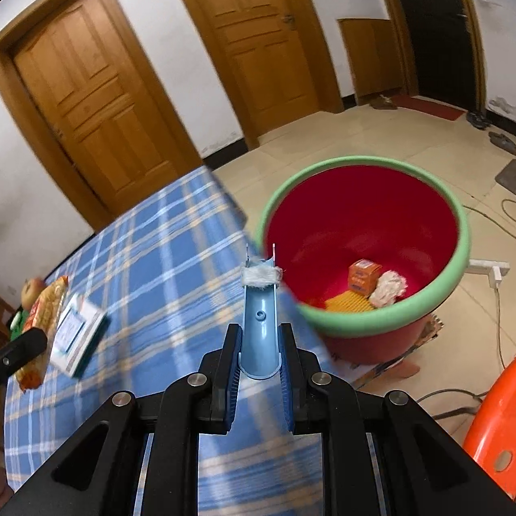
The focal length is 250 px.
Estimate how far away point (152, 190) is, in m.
1.857
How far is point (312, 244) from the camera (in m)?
0.397
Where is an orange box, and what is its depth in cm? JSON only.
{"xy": [364, 273], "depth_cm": 41.5}
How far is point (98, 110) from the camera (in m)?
1.270
